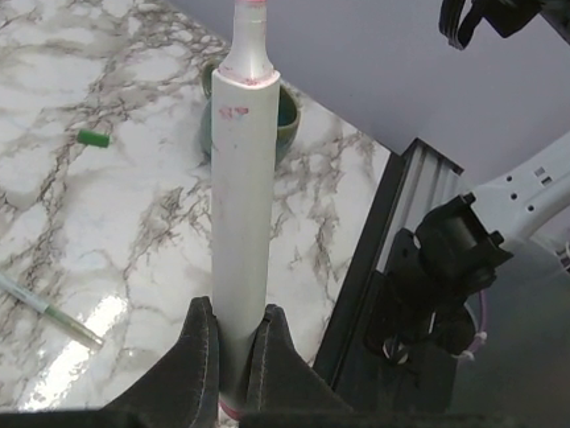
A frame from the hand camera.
What is the distance between the camera and pixel (x=36, y=345)? Give it in centimeters. Reply in plain English.
39.4 centimeters.
Check whether pixel (x=48, y=275) lies at a greater depth than pixel (x=491, y=124). Write 1 for yes and 0 for no.
0
Between pixel (x=174, y=53) and pixel (x=46, y=406), what's closest to the camera? Reply in plain English.
Pixel (x=46, y=406) is closer.
Pixel (x=323, y=148) — depth? Give it in centimeters. Reply in plain English.
72.3 centimeters or so.
